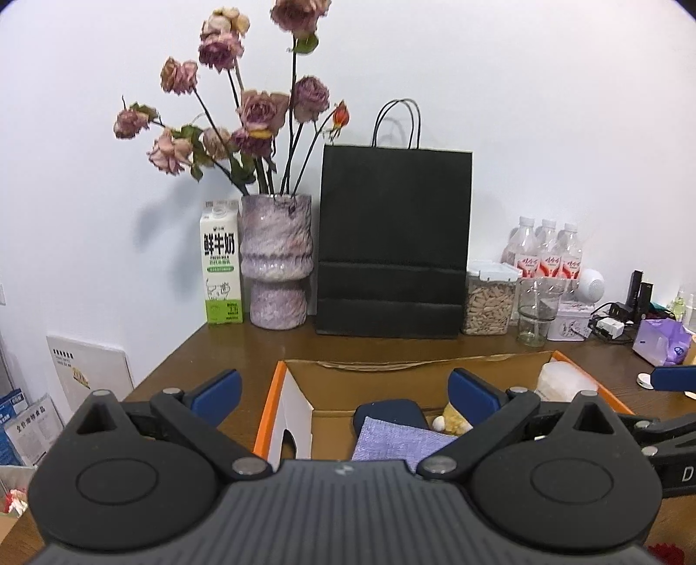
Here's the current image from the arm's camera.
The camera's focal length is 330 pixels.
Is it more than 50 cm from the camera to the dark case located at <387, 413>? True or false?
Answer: false
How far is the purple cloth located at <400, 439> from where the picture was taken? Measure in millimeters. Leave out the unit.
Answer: 261
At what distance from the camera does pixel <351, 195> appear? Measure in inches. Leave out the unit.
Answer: 20.8
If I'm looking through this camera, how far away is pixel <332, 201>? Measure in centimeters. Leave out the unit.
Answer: 53.3
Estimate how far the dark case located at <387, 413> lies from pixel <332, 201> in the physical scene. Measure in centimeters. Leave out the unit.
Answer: 35.8
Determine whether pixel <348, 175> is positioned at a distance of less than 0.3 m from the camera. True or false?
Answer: false
